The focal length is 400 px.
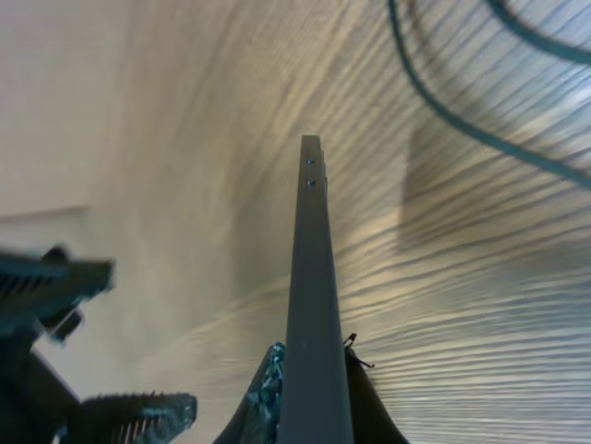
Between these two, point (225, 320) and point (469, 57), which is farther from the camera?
point (225, 320)

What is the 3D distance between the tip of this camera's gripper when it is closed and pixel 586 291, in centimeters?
13.8

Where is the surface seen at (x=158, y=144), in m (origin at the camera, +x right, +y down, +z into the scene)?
(-0.174, -0.098, 0.523)

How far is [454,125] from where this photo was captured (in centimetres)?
19.8

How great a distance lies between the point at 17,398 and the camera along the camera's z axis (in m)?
0.214

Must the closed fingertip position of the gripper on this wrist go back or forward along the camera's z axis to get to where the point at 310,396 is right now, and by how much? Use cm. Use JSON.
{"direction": "back", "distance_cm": 3.2}

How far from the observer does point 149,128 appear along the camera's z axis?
1.756ft

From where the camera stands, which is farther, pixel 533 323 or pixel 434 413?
pixel 434 413

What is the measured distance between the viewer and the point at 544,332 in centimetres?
18.1

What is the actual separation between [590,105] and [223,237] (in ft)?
1.126

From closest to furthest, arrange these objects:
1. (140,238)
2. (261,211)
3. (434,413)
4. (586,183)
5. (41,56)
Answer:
(586,183) → (434,413) → (261,211) → (41,56) → (140,238)

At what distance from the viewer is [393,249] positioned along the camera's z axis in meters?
0.246

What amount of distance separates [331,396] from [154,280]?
0.633m

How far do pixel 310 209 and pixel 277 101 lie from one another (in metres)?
0.219

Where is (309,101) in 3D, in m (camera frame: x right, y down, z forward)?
(0.010, -0.084, 0.280)

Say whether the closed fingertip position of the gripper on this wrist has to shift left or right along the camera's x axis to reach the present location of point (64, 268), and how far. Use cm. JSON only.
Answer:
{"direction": "left", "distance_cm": 10.3}

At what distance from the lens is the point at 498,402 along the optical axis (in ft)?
0.683

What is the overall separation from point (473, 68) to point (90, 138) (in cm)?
69.8

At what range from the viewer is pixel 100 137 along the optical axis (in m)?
0.726

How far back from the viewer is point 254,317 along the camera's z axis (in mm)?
408

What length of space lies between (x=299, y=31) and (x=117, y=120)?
0.461 metres

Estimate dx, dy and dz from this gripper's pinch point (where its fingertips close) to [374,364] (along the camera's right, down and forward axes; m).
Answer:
(0.050, 0.066, 0.185)

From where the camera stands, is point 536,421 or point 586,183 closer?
point 586,183

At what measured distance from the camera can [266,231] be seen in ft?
1.171

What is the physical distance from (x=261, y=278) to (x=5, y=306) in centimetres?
23.7

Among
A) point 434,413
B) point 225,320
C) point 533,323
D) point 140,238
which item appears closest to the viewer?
point 533,323

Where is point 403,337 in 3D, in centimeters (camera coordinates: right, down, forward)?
(7.0, 7.4, 25.4)
